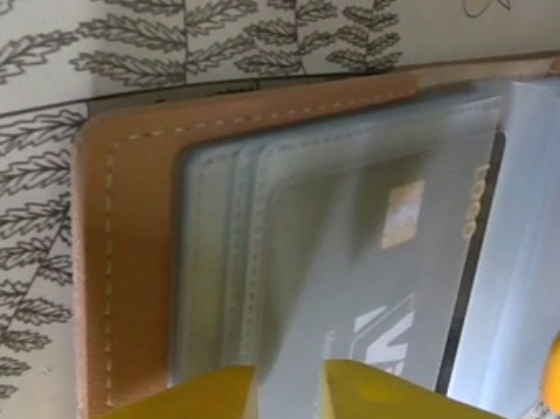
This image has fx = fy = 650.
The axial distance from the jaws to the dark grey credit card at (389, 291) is 21mm.
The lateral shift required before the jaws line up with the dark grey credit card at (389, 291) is 17mm right.
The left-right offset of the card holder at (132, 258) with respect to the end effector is 20mm left.
